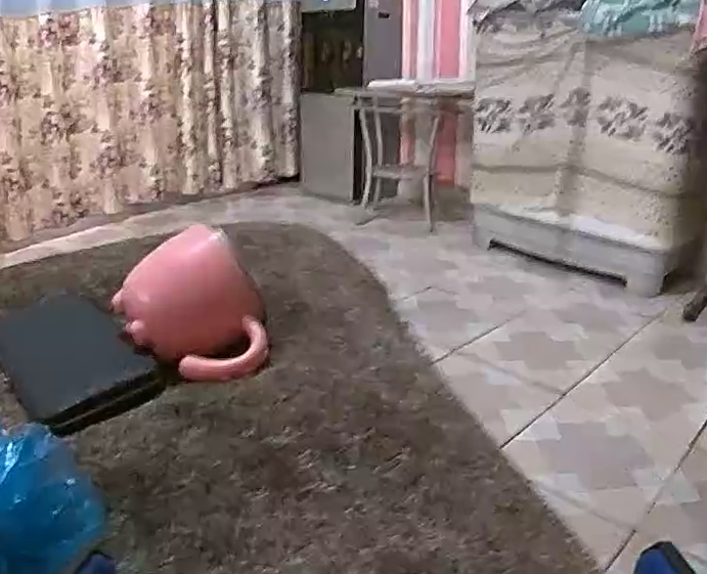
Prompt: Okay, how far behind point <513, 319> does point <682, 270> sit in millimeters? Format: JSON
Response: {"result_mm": 254}

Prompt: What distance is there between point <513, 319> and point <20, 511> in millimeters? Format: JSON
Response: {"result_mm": 1579}

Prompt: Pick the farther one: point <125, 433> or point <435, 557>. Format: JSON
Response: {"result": "point <125, 433>"}

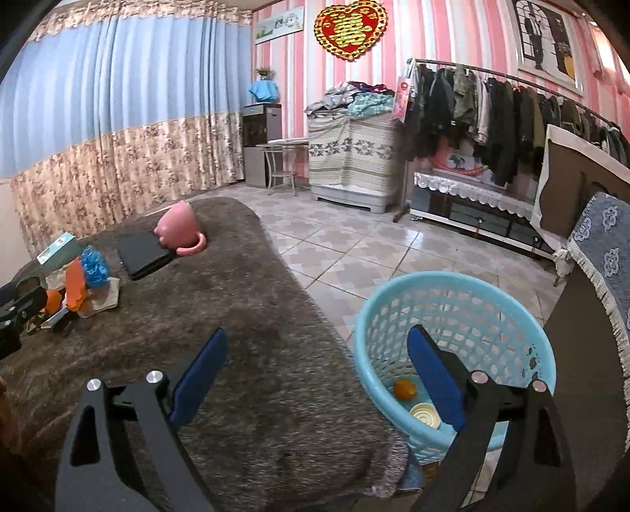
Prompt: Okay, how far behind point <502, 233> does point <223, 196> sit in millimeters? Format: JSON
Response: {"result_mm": 1041}

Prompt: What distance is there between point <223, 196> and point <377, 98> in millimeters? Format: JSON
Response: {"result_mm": 1868}

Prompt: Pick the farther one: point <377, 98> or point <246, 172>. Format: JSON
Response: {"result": "point <246, 172>"}

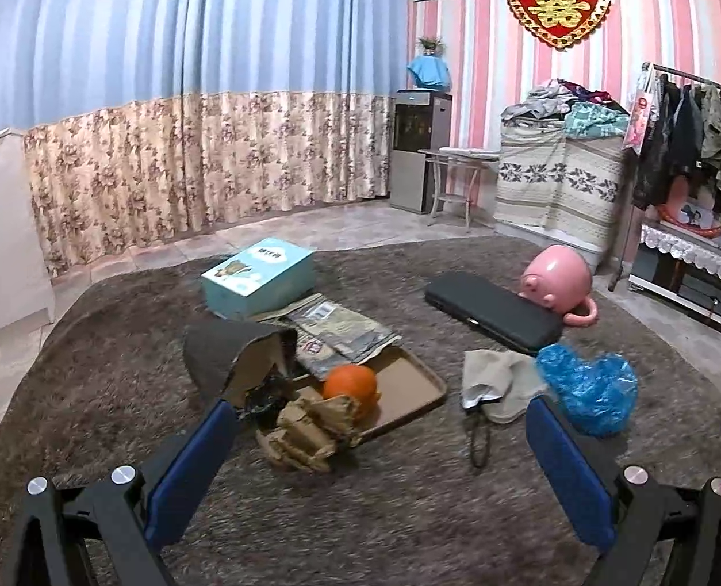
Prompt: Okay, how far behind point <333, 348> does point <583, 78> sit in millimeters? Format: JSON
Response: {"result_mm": 1428}

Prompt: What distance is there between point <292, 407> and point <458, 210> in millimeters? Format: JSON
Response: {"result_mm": 2739}

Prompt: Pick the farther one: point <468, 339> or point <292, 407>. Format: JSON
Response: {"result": "point <468, 339>"}

